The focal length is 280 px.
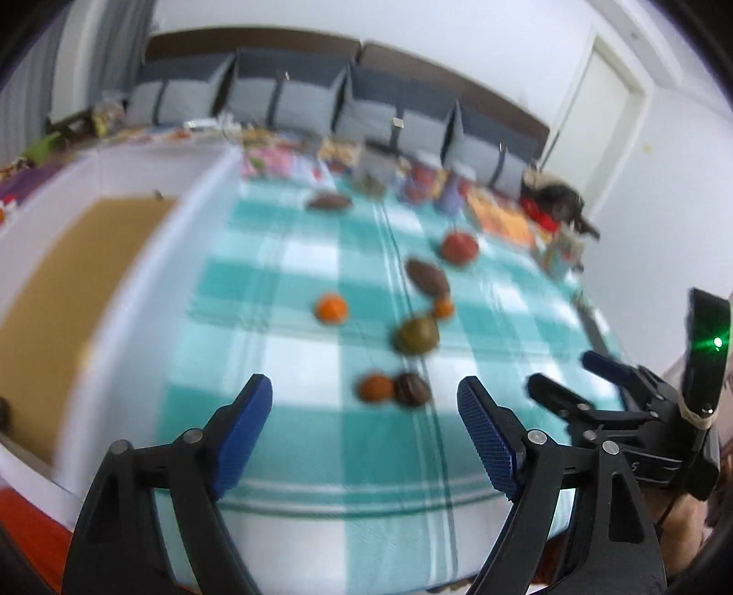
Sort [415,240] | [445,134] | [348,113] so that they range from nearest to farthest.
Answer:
[415,240], [348,113], [445,134]

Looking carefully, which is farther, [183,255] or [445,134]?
[445,134]

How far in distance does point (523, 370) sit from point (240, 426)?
369 mm

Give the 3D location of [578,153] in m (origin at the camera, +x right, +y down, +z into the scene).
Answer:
(1.811, -1.262, 1.606)

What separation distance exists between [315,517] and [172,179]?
50.8cm

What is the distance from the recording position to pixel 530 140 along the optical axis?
127.3cm

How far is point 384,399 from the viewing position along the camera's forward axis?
0.779 feet

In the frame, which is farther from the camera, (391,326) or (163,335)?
(391,326)

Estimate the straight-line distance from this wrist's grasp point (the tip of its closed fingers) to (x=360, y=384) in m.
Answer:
0.117

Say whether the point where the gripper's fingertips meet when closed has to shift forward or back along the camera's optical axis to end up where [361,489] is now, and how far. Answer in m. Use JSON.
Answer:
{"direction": "forward", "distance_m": 0.058}

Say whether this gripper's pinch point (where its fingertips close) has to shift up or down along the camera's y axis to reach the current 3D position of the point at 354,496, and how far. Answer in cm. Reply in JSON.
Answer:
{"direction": "down", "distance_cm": 11.6}

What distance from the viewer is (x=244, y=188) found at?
1.530 feet

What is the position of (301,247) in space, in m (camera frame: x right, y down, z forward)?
(-0.086, -0.077, 0.384)

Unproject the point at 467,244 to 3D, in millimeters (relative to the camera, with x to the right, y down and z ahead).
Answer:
(172, -97, 440)

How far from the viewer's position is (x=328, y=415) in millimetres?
229

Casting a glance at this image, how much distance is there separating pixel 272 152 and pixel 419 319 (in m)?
0.475

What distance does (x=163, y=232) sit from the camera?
0.605 feet

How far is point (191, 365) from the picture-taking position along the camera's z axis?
219 mm

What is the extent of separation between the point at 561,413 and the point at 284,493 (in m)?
0.191

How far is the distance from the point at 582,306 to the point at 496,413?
0.656 meters

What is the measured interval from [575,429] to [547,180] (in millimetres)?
1673

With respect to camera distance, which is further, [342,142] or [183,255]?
[342,142]

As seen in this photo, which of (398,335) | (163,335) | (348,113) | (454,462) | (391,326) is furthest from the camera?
(348,113)

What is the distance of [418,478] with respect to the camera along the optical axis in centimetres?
20.6

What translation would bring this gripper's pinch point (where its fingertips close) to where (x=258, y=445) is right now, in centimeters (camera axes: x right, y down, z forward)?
(-8.2, 7.8, 6.2)

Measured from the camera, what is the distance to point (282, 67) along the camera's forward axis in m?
0.927

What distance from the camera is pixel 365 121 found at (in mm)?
1129
